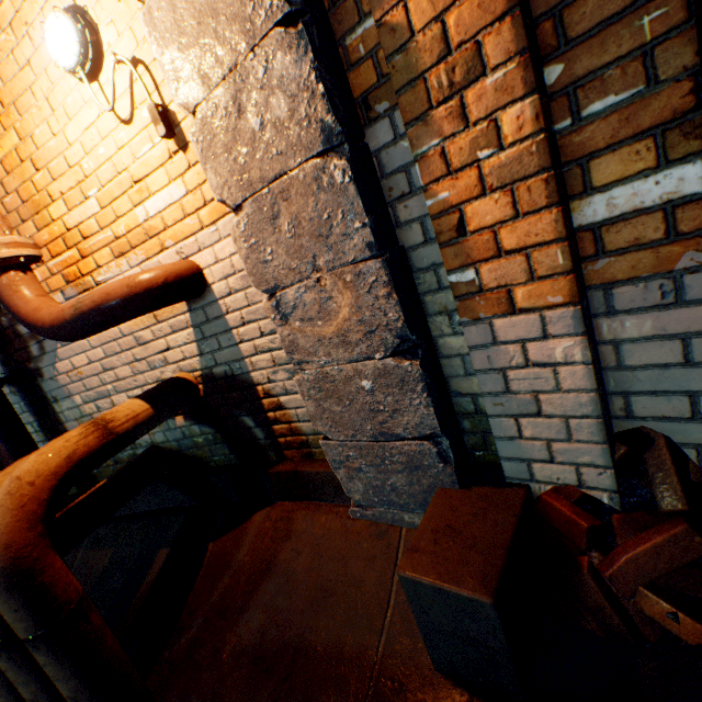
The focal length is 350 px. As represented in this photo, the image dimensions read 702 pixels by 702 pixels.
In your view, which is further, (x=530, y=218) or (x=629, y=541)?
(x=629, y=541)

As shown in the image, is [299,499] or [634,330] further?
[299,499]

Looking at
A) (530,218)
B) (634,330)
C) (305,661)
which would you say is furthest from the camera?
(305,661)

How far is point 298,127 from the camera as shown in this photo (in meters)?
1.20

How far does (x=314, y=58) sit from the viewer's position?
109cm

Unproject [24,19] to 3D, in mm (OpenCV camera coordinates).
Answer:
(-1713, -1742, 1843)

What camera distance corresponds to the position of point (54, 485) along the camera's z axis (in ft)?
4.82

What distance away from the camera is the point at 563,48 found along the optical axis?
36.6 inches

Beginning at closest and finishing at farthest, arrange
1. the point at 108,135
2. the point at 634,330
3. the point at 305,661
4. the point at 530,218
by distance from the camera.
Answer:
the point at 530,218
the point at 634,330
the point at 305,661
the point at 108,135

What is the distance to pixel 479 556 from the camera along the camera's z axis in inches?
44.2

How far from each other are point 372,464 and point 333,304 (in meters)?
0.78

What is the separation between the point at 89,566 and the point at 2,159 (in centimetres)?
286

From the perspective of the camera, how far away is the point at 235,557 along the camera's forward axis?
212 cm

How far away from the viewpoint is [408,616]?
1.46 metres

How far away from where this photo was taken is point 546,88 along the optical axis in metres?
0.98

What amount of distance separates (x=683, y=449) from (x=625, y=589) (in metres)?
0.49

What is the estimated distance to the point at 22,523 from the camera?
1.35 m

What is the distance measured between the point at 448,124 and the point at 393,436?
1.14 m

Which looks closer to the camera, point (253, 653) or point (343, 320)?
point (343, 320)

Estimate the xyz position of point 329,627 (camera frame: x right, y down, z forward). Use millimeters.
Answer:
(-97, 1252, 1587)

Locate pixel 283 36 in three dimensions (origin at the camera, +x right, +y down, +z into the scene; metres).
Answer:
(-0.21, -0.99, 1.11)

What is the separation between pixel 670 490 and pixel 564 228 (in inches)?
35.5

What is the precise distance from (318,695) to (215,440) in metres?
1.55
